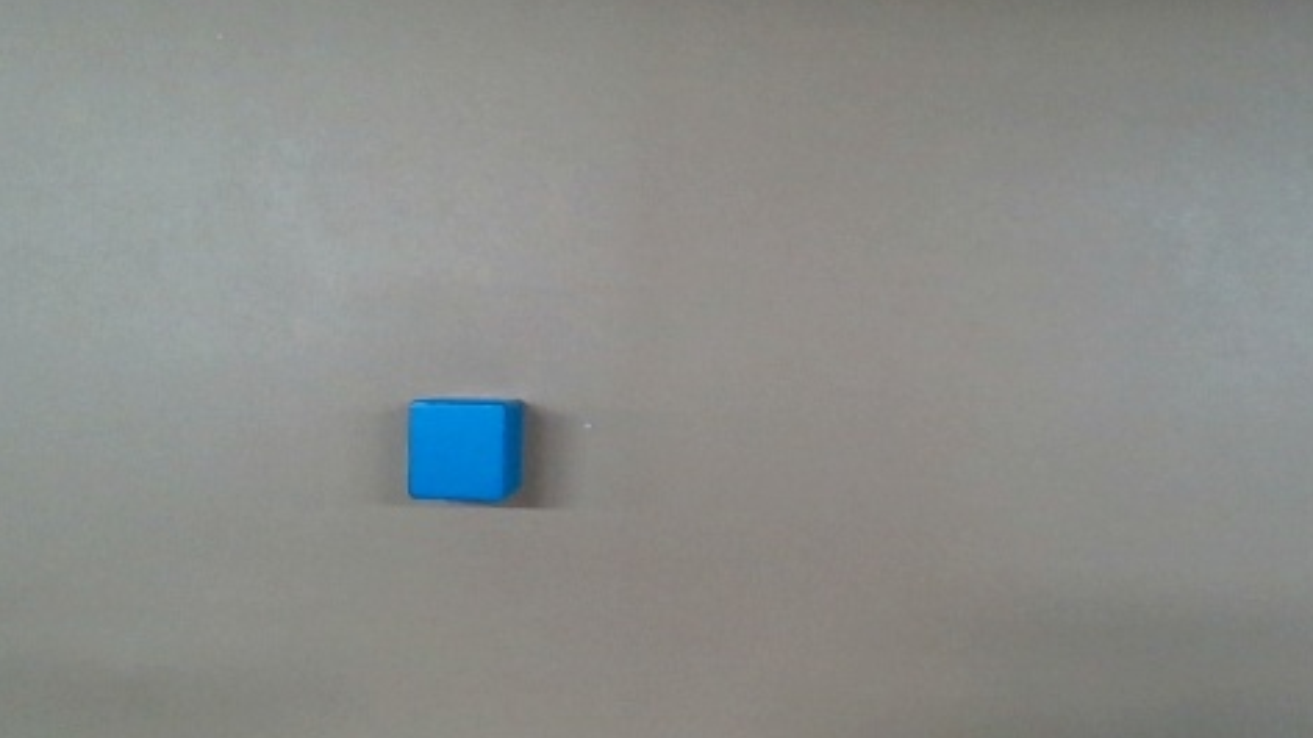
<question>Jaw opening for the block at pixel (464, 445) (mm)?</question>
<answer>Roughly 55 mm.</answer>
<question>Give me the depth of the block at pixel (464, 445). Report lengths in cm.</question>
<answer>Roughly 53.6 cm.</answer>
